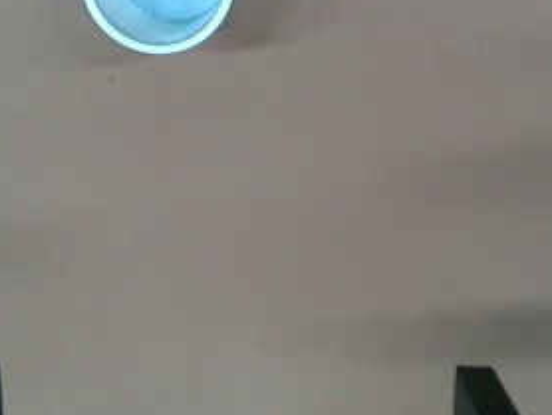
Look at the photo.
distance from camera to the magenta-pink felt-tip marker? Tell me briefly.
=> No magenta-pink felt-tip marker in view, so I can't say.
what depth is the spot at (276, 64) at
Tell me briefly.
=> About 54.9 centimeters.
